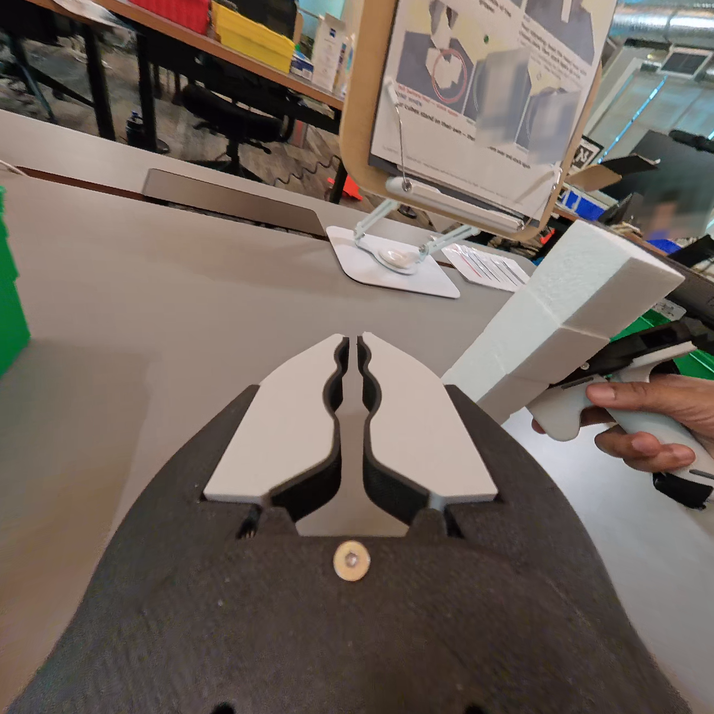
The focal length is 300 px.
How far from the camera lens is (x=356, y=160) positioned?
31.9 cm

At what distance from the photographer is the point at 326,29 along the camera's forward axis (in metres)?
1.338

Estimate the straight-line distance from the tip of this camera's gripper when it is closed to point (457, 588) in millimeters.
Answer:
109

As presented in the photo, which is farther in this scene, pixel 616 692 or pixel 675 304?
pixel 675 304

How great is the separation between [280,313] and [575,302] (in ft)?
0.860

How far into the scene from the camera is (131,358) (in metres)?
0.228

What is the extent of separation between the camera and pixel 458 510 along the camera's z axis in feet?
0.202

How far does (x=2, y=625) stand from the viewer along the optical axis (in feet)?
0.413

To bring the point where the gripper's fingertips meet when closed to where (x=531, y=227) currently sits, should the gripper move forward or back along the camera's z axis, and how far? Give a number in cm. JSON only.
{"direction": "forward", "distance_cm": 29.8}

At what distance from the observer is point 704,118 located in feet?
15.381

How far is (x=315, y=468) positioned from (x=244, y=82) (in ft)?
6.245

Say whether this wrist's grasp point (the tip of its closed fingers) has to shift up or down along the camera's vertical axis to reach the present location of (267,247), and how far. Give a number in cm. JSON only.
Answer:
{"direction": "up", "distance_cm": 14.2}

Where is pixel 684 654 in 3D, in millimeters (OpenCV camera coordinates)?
(247, 224, 225)

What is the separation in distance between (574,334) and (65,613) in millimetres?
276

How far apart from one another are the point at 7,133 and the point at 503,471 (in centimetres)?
63.2

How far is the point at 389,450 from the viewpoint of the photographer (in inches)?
2.90

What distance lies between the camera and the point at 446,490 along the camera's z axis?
0.213 feet

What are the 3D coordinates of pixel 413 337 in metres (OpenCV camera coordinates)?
(0.074, -0.026, 0.390)

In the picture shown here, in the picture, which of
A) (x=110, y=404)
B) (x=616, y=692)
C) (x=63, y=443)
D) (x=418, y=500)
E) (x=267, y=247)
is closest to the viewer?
(x=616, y=692)

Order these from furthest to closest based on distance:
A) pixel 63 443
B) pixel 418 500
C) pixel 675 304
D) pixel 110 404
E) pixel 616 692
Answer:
pixel 675 304
pixel 110 404
pixel 63 443
pixel 418 500
pixel 616 692

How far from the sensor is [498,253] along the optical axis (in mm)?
833

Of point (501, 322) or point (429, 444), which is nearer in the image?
point (429, 444)

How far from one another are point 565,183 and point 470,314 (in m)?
2.699

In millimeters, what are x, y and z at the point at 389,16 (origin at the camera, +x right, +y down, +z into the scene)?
(31, -319, 281)

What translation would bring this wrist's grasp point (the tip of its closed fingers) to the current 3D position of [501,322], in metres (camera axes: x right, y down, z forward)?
(0.092, -0.012, 0.044)

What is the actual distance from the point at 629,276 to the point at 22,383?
0.343m
